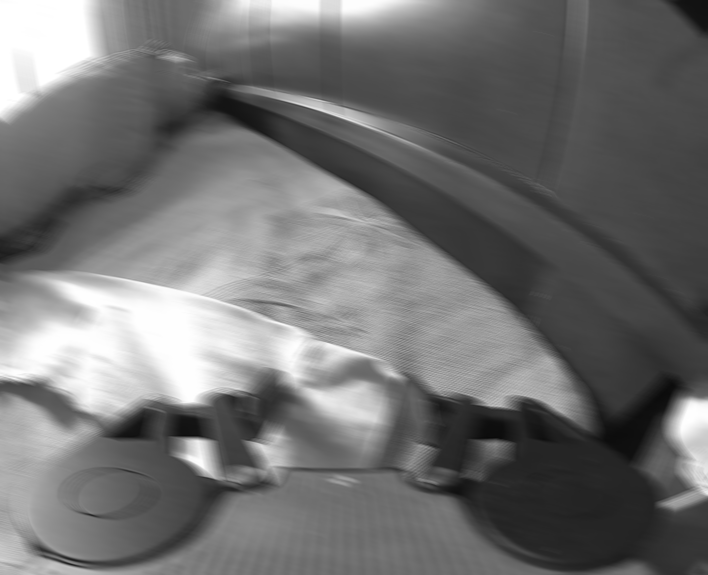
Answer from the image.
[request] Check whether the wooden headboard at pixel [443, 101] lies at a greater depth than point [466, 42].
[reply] yes
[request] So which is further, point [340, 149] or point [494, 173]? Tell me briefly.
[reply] Between point [340, 149] and point [494, 173], the object deeper in the scene is point [340, 149].
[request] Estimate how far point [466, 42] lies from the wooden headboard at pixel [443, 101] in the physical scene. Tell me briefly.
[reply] Point [466, 42] lies at a distance from the wooden headboard at pixel [443, 101] of about 4.8 cm.
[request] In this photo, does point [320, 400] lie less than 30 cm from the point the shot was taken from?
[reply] yes
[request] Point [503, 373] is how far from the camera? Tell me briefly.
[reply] Relative to the camera, point [503, 373] sits at a depth of 15.9 cm.
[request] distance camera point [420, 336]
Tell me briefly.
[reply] The estimated depth of point [420, 336] from the camera is 18.2 cm.
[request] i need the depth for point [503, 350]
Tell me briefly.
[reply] Measured from the camera, point [503, 350] is 16.9 cm away.
